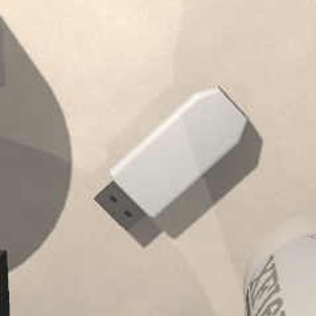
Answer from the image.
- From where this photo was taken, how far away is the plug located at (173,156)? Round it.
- 0.18 m
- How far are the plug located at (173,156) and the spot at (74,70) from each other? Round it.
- 0.04 m
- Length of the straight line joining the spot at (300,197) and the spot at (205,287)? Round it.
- 0.04 m
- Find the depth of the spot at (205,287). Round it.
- 0.20 m
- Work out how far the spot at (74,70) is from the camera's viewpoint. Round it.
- 0.19 m
